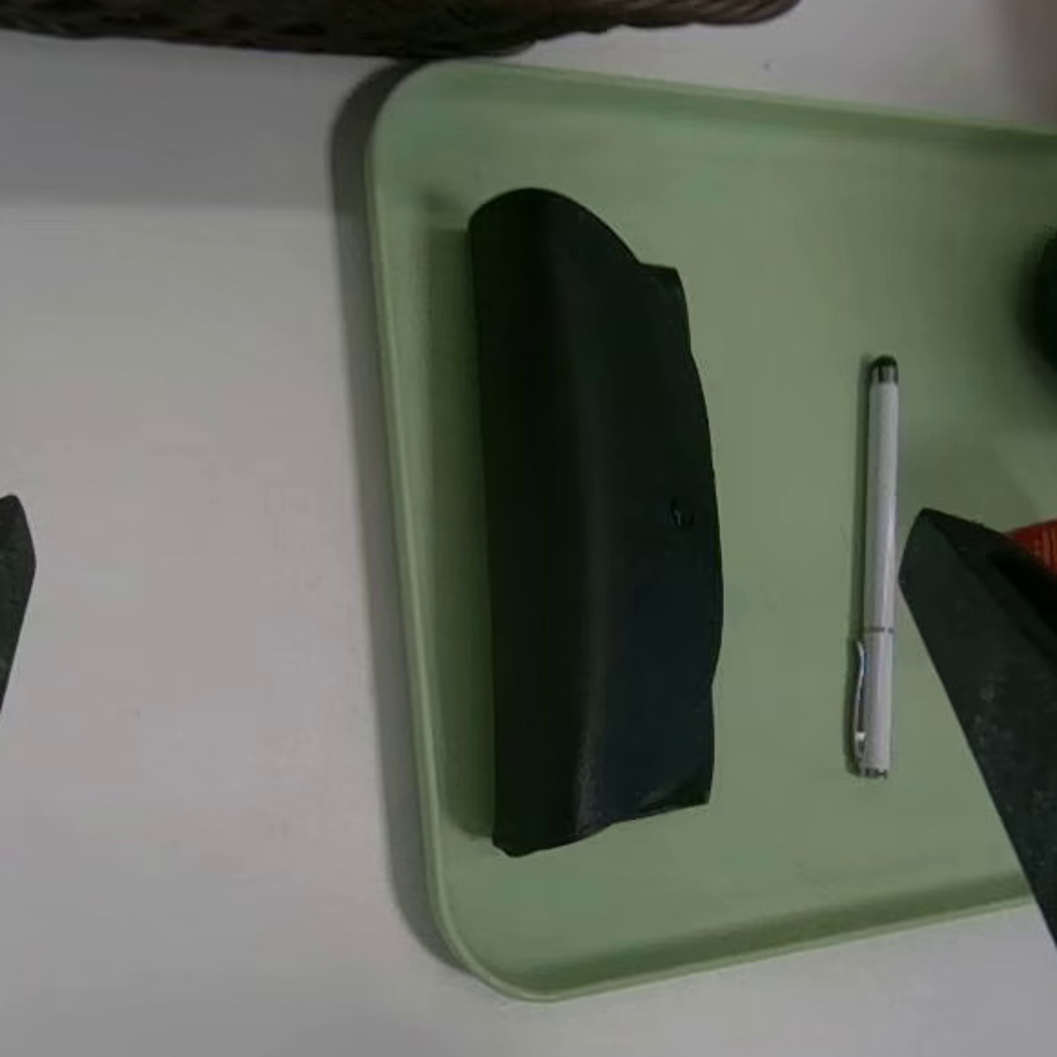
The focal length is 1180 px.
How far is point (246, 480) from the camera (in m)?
0.317
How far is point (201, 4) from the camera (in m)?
0.288
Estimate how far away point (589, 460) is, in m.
0.306
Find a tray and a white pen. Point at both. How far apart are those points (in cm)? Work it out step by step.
Tray: at (848, 225), depth ≈ 39.7 cm
White pen: at (872, 711), depth ≈ 36.8 cm
Offset in the image plane ≈ 16.2 cm
Depth offset = 39.7 - 36.8 = 2.9 cm
Straight-line distance = sqrt(offset in the image plane^2 + depth offset^2) = sqrt(16.2^2 + 2.9^2) = 16.5 cm
